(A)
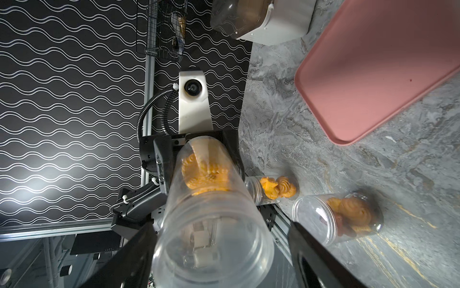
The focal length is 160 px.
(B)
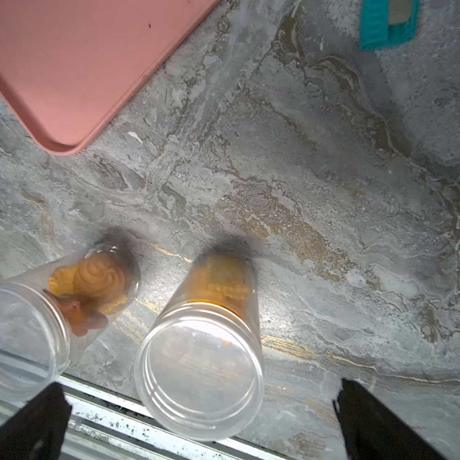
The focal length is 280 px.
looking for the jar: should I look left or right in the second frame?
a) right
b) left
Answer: b)
